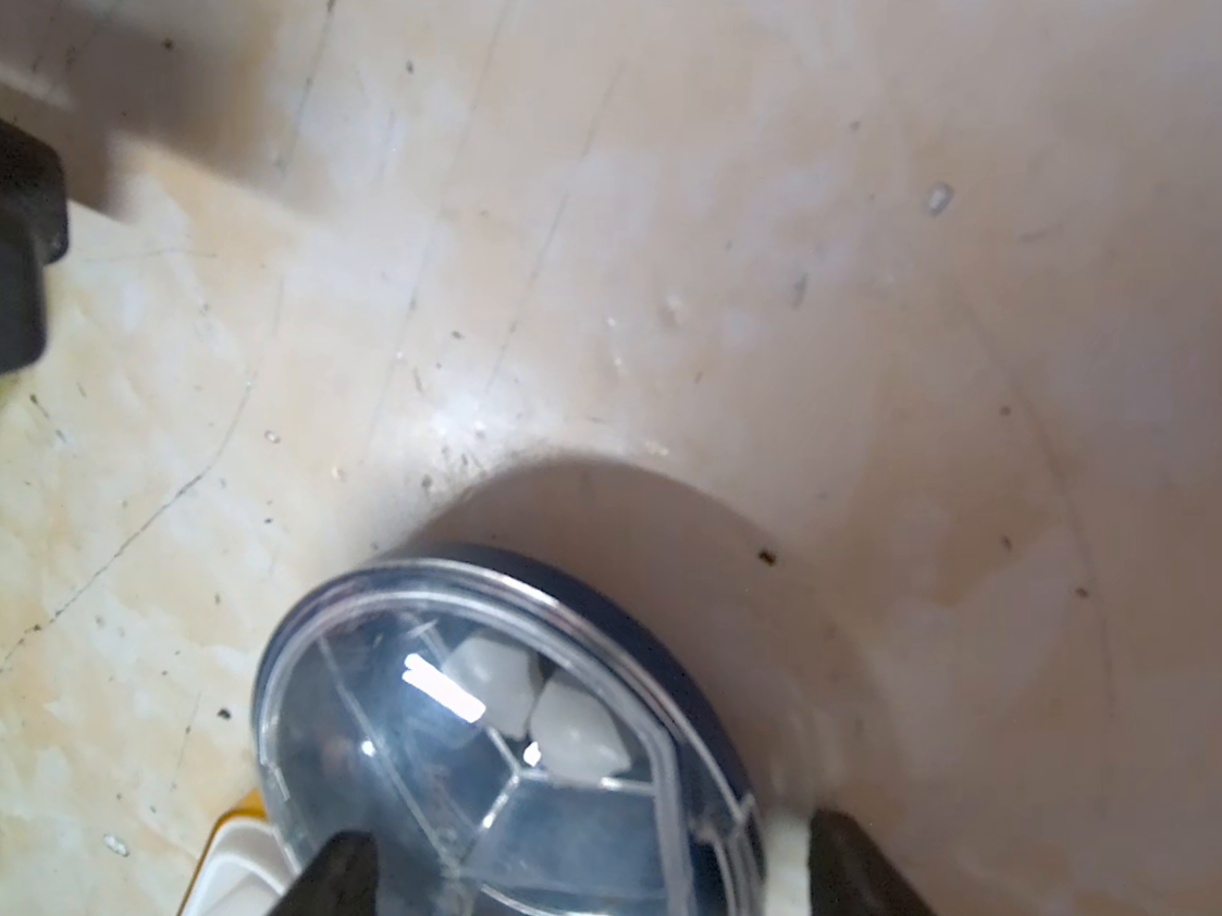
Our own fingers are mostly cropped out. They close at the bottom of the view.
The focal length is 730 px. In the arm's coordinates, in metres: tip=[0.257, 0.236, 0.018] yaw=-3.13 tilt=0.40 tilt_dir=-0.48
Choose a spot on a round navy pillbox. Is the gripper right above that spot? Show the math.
Round navy pillbox: at (506, 789)
Where the gripper would land: (593, 876)
Gap right in the picture: about -0.013 m
Gap up in the picture: about 0.009 m
Picture right, in the arm's axes = (cos(yaw), sin(yaw)) = (cos(-3.13), sin(-3.13)) = (-1.000, -0.012)
Picture up, in the arm's axes = (-sin(yaw), cos(yaw)) = (0.012, -1.000)
Move = gap right * picture right + gap up * picture up = -0.013 * (-1.000, -0.012) + 0.009 * (0.012, -1.000) = (0.013, -0.009) m
Goal = tip + move = (0.257, 0.236) + (0.013, -0.009) = (0.270, 0.227) m
Length of the move = sqrt(0.013^2 + (-0.009)^2) = 0.016 m
Lined up (within 0.02 m)? 0.016 < 0.02, so yes
